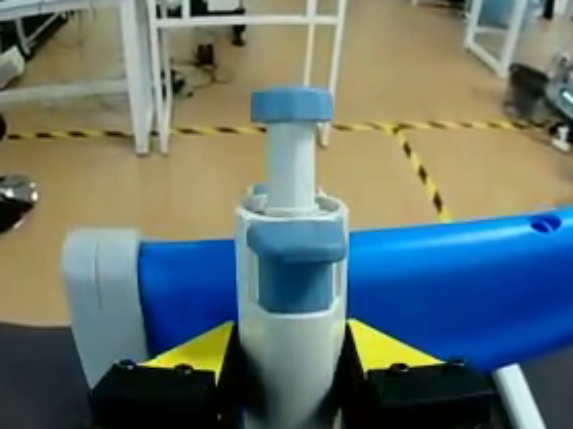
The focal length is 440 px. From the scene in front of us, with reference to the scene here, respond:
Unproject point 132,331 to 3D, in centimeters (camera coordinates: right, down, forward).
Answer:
(-4.1, 3.2, 10.9)

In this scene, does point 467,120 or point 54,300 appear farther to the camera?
point 467,120

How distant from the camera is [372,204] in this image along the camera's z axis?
1.67 metres

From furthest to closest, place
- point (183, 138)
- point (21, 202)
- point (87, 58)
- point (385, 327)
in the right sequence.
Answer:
1. point (87, 58)
2. point (183, 138)
3. point (21, 202)
4. point (385, 327)

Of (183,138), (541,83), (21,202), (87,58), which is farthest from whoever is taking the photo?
(87,58)

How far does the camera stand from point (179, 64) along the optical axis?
8.128 ft

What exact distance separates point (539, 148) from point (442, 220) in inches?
37.34

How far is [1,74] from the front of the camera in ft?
7.06

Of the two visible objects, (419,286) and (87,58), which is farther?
(87,58)

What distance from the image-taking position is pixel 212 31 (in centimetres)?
291.6

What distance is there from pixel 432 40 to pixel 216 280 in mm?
3472

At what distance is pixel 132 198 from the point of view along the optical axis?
1.63 m

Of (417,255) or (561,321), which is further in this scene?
(561,321)

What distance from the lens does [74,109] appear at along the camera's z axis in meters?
2.07

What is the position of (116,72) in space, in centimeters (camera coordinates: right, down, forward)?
(-103.9, -83.7, 239.9)

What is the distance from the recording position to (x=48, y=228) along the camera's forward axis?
1.47 metres

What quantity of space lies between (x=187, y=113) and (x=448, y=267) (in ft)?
6.85

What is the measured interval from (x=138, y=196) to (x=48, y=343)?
134.9 cm

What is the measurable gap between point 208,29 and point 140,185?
5.737 ft

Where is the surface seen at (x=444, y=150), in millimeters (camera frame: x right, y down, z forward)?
(759, -292, 1979)

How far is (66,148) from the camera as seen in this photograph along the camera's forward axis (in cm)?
182.6

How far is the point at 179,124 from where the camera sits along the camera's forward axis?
6.612 ft

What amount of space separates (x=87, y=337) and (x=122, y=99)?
2.31 metres
